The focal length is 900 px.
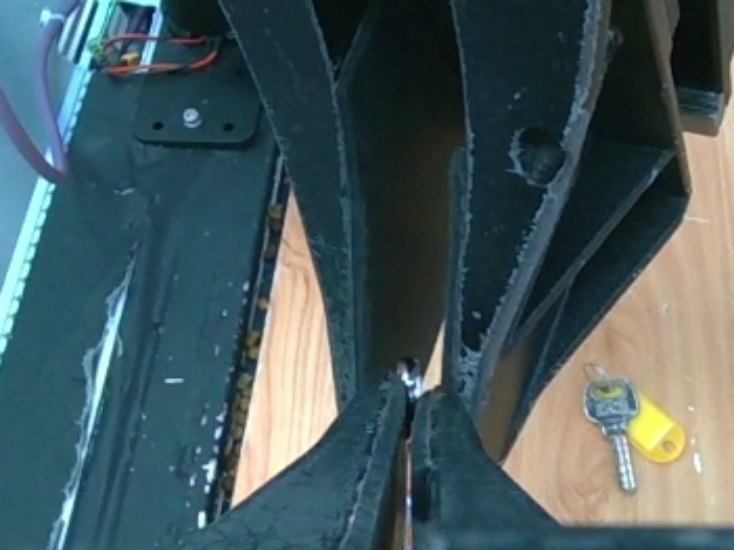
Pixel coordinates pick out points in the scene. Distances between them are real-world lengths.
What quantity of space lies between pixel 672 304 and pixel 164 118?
0.297 metres

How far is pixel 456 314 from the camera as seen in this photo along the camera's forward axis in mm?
150

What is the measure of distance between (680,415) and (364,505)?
13.77 inches

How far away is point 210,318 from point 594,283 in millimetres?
311

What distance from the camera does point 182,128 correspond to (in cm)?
51.4

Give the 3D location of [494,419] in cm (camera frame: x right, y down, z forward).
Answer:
(2.4, 2.7, 16.5)

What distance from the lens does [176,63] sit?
53.9cm

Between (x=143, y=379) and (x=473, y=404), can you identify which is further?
(x=143, y=379)

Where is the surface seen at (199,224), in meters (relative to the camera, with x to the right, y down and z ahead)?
(-0.088, -0.026, 0.489)

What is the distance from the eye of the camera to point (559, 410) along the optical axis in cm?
41.6

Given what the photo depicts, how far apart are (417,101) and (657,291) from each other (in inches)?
12.61

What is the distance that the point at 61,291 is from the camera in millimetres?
477

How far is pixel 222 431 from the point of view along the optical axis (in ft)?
1.419

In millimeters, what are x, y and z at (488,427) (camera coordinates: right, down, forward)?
(22, 28, 162)

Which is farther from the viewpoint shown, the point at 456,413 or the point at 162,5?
the point at 162,5

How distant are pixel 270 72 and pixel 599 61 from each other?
0.054 metres

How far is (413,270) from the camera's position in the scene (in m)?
0.167

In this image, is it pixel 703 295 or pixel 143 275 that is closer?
pixel 703 295

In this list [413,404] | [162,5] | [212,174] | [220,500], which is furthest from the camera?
[162,5]

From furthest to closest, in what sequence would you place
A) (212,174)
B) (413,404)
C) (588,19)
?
(212,174) > (413,404) > (588,19)

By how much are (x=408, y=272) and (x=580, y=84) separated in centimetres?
5.9

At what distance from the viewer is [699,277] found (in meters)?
0.440

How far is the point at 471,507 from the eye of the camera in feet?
0.295
